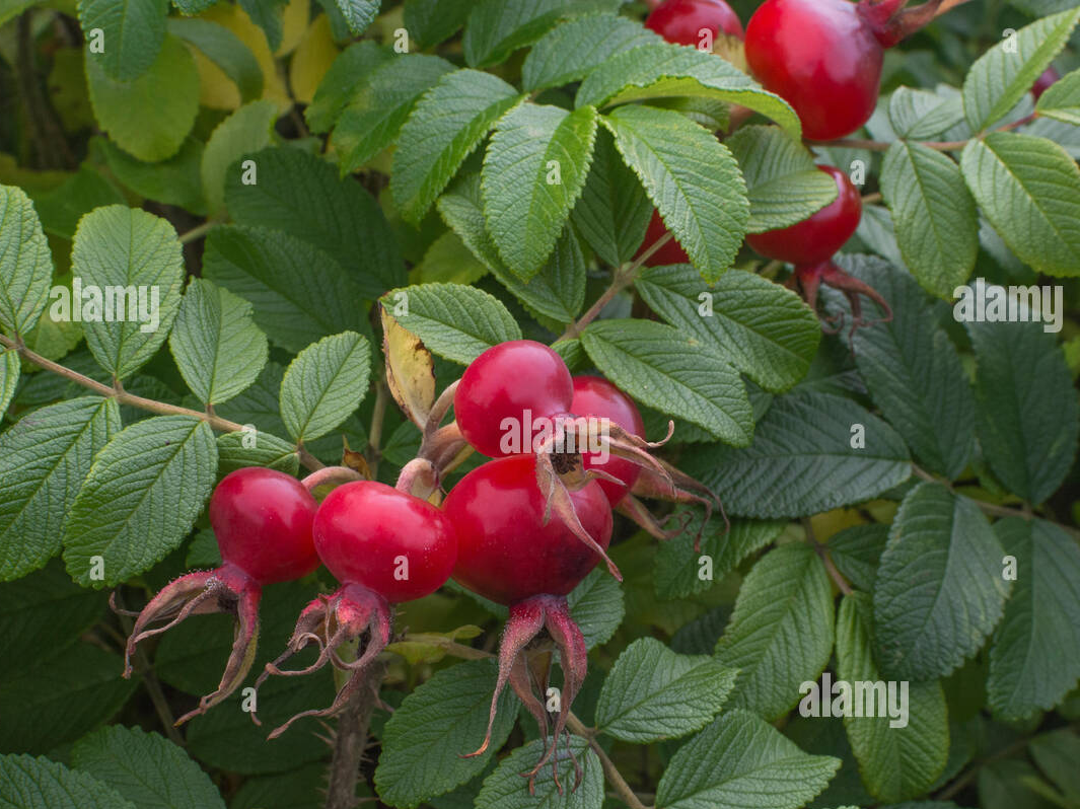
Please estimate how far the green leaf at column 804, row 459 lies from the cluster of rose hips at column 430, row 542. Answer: Approximately 92 mm.
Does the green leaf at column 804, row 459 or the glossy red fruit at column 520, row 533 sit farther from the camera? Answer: The green leaf.
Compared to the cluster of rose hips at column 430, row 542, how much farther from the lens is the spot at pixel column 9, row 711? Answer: Approximately 58 mm.
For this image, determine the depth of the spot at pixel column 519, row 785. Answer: Approximately 242 mm.
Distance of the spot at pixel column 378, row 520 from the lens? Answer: Approximately 211 mm.
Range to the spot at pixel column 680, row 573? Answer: Approximately 275 mm.
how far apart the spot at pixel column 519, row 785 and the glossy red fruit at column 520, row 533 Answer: Approximately 46 mm.
